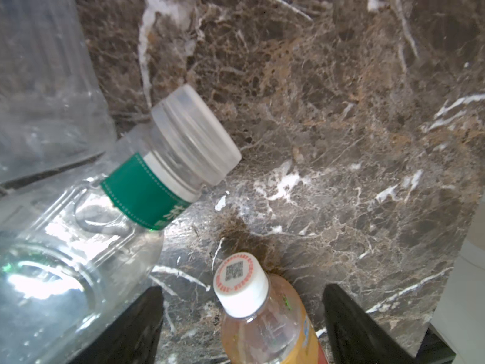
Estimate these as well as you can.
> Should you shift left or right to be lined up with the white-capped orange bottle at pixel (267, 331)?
right
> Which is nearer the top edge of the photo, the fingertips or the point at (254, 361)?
the fingertips
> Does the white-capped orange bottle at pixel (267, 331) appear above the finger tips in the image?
no
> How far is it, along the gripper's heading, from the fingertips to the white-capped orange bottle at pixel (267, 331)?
0.3 inches
